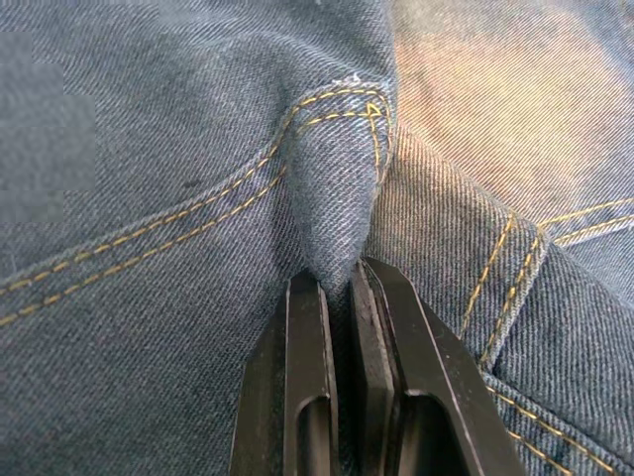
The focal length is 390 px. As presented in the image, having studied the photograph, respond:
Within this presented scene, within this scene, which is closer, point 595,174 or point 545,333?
point 545,333

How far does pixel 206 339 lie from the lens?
0.283 ft

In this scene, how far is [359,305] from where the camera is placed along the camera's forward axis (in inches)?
2.86

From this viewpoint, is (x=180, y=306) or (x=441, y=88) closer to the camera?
(x=180, y=306)

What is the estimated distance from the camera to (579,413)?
0.076 m

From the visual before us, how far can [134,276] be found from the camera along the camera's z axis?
0.278 ft

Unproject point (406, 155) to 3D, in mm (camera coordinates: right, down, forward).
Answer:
(24, -21, 105)

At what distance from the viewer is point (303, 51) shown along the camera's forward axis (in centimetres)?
9.9

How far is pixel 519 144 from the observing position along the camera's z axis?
12.5 centimetres

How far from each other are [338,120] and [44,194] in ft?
0.221

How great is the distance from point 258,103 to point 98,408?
0.077 meters

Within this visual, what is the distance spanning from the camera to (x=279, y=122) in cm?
9.7

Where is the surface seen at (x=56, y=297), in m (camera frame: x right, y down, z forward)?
(-0.054, 0.013, 0.079)

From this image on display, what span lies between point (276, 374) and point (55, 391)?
48mm

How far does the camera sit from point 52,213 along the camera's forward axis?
8.4 cm

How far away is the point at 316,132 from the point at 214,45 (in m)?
0.042

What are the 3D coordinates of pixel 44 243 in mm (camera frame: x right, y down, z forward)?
(-58, 2, 82)

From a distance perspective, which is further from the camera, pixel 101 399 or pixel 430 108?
pixel 430 108

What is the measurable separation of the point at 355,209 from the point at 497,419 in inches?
1.91

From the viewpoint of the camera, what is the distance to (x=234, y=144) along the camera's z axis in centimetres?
9.8

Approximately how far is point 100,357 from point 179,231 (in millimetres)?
31
